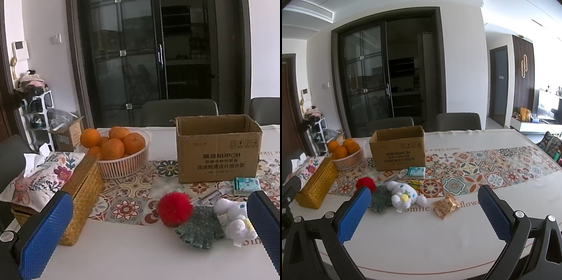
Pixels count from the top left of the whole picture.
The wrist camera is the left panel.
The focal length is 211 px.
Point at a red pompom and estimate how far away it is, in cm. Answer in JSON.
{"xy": [175, 208], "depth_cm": 41.8}
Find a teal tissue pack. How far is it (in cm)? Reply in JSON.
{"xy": [247, 186], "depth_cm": 50.5}
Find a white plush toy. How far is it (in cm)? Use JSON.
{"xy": [233, 218], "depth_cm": 38.8}
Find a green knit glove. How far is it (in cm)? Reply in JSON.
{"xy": [200, 231], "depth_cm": 39.0}
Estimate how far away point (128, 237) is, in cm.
42.1
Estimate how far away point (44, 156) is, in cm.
45.3
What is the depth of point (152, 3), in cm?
154.3
